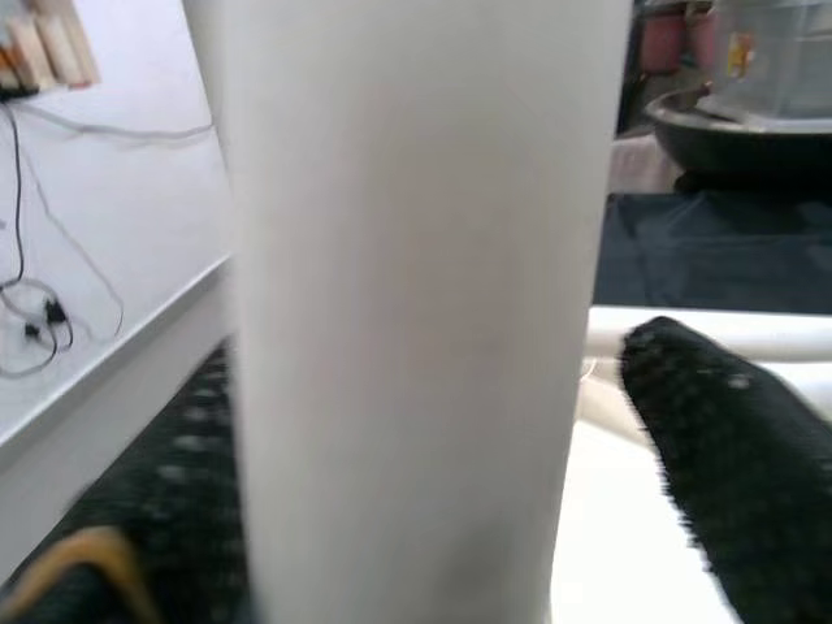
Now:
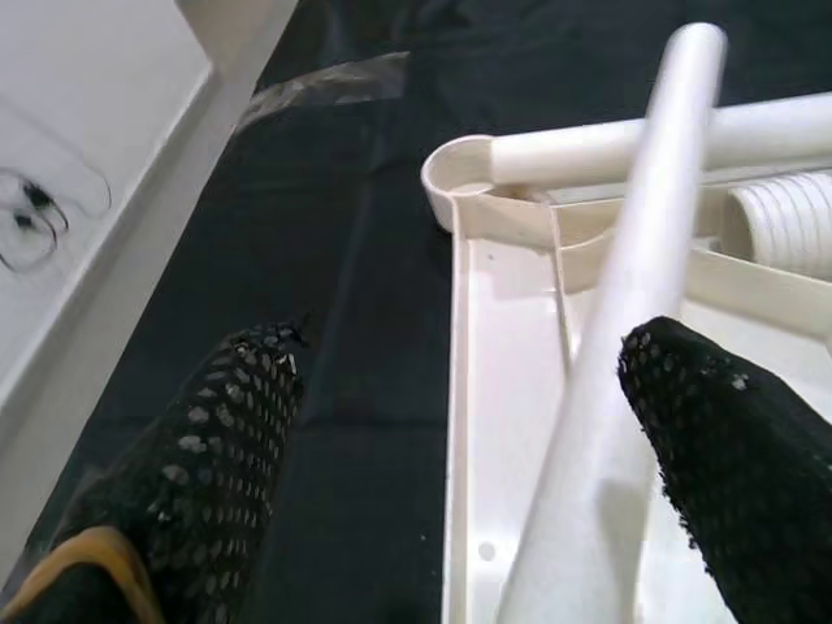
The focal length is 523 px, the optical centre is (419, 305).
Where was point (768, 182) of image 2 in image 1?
hidden
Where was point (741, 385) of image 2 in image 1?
on the gripper
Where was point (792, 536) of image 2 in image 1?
on the gripper
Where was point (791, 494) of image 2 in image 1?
on the gripper
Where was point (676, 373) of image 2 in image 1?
on the gripper
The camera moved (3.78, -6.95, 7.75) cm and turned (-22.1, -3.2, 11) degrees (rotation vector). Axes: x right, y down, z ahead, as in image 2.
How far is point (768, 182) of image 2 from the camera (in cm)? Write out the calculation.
In image 1: hidden, so can't triangulate
Depth by eye: about 23.3 cm
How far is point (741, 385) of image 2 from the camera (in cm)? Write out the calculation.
In image 1: it moves with the camera, so can't triangulate
Depth by eye: about 7.2 cm
